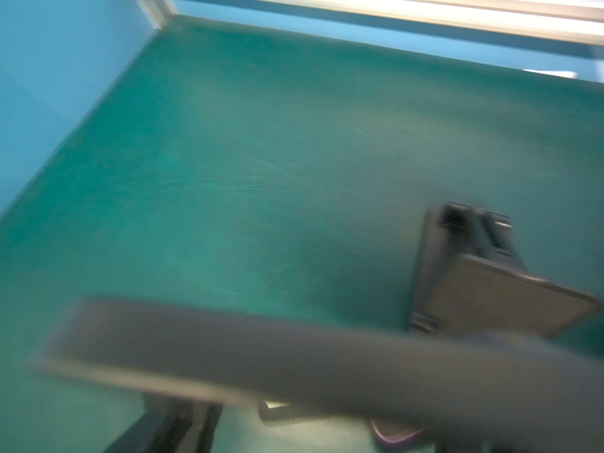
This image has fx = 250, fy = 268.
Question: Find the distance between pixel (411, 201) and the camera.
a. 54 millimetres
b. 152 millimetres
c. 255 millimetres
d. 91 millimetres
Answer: c.

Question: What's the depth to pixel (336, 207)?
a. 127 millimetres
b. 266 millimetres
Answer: b.

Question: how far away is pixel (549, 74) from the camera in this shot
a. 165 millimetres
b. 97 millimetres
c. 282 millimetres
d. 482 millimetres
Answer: c.

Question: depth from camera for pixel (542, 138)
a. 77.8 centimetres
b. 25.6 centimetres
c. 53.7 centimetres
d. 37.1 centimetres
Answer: b.

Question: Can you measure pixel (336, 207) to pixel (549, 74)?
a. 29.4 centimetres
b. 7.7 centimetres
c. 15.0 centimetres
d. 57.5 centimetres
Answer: a.

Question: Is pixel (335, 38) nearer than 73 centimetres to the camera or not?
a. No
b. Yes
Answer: b.

